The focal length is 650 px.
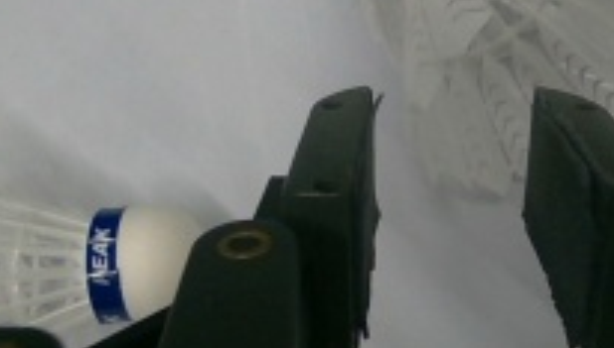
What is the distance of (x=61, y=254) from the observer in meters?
0.14

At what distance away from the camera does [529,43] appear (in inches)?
5.95

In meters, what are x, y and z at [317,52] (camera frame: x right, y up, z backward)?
(0.003, 0.032, -0.170)

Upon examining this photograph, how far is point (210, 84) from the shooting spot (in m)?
0.18

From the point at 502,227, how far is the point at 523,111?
0.03 meters

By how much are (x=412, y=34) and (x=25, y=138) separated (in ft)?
0.41

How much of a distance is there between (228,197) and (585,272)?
0.341 feet

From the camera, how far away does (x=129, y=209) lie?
0.495 feet

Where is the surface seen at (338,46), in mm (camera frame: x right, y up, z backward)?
(9, 34, -169)

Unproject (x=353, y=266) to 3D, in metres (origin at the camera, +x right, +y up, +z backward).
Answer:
(0.006, -0.011, -0.080)

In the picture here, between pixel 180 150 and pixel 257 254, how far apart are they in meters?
0.11

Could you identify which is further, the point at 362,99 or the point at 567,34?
the point at 567,34

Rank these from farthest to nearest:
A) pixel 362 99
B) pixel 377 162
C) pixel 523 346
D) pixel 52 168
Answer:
pixel 52 168
pixel 377 162
pixel 523 346
pixel 362 99

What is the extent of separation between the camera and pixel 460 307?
14.0 cm

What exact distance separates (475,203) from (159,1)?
4.34 inches

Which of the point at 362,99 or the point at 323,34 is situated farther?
the point at 323,34

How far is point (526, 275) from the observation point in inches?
5.40

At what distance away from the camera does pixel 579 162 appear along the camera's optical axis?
0.08 metres

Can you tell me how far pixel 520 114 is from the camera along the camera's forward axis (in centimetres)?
14.7

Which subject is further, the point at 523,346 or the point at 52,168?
the point at 52,168

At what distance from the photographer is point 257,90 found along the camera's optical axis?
17.3cm

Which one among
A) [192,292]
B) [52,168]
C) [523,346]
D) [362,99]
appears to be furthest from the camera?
[52,168]
